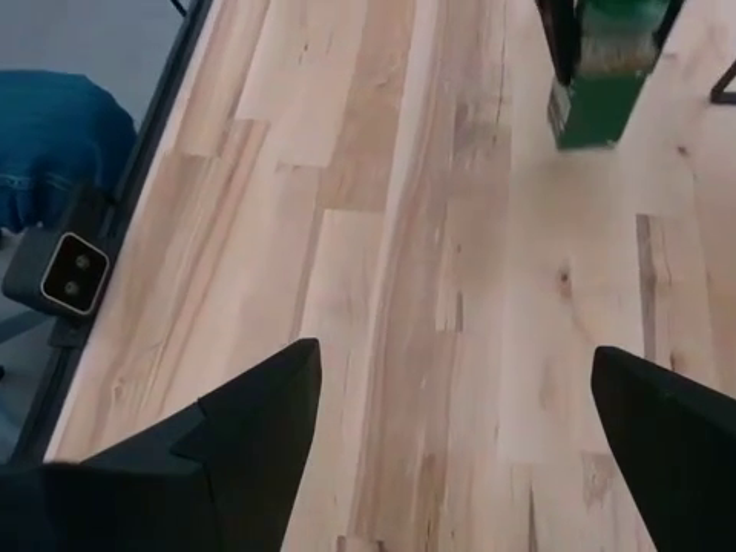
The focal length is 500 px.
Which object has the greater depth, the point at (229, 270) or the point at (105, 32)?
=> The point at (105, 32).
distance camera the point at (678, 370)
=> Approx. 11.5in.
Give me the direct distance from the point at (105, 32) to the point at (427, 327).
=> Approx. 63.5in.
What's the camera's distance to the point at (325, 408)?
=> Approx. 12.2in.
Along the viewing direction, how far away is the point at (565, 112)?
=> Approx. 11.5in.
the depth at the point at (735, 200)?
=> Approx. 13.1in.
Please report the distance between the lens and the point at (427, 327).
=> Approx. 12.7in.
